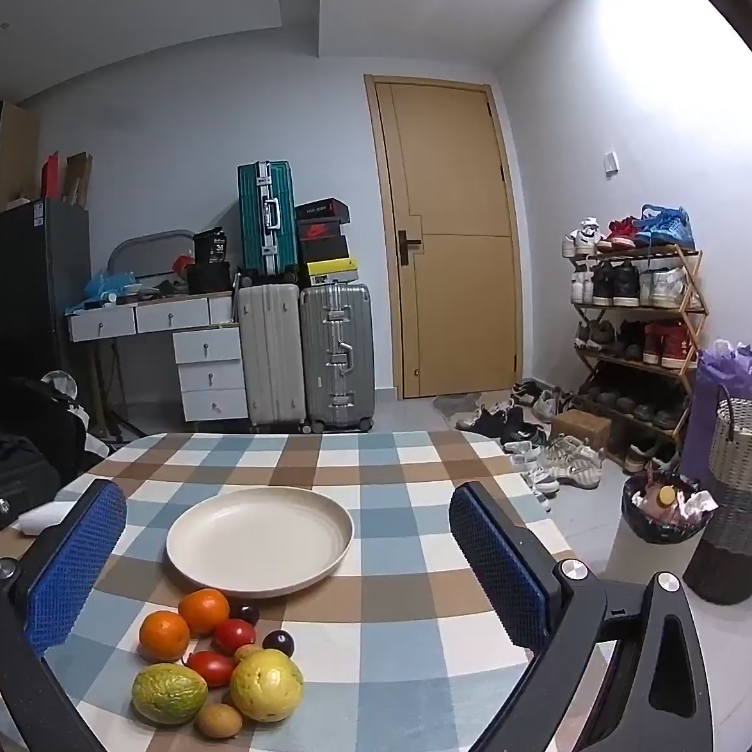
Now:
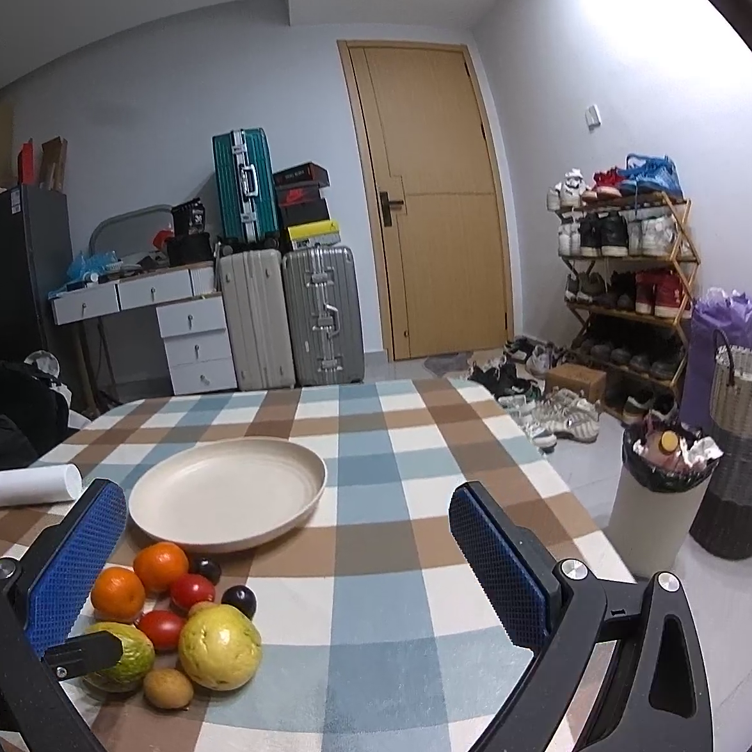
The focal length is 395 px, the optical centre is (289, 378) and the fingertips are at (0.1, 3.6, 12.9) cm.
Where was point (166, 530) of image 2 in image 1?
[204, 574]
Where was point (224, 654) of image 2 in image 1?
[276, 693]
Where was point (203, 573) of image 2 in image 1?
[244, 618]
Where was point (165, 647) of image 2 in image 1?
[214, 684]
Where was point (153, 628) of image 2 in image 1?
[203, 667]
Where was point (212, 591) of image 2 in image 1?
[253, 634]
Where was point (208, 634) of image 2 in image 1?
[262, 676]
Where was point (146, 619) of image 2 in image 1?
[195, 658]
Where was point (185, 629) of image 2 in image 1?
[239, 670]
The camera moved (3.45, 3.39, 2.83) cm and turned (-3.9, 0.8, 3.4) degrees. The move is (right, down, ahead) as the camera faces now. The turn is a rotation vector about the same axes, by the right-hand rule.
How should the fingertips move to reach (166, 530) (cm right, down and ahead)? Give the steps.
Match in image 1: (204, 574)
Lens distortion: large, but it has little effect on this depth
Corrected for the turn = (204, 574) rotated by (3.9, -0.8, -3.4) degrees = (212, 547)
Parallax in x = 212 - 166 = 46 px
Pixels from centre = 212 - 289 = -77 px
Depth = (focal length × move right - pixels from centre × move ahead) / parallax = (395 × 3.45 - (-77) × 2.83) / 46 = (1362.75 - (-217.91)) / 46 = 1580.66 / 46 = 34.4 cm
Right of the camera ≈ -11.6 cm
Down from the camera ≈ 14.5 cm
From the fingertips = (right, down, depth) - fingertips = (-11.6, 14.5, 34.4) - (0.1, 3.6, 12.9) = (-11.7, 10.9, 21.5) cm
If I closed now, would that point be between the fingertips? no
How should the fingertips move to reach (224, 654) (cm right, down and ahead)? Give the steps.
Match in image 1: (276, 693)
Lens distortion: too large to triangulate
Estimated depth ≈ 16.6 cm
Right of the camera ≈ -3.3 cm
Down from the camera ≈ 14.4 cm
From the fingertips = (right, down, depth) - fingertips = (-3.3, 14.4, 16.6) - (0.1, 3.6, 12.9) = (-3.4, 10.8, 3.7) cm
If I closed now, would that point be between the fingertips? no
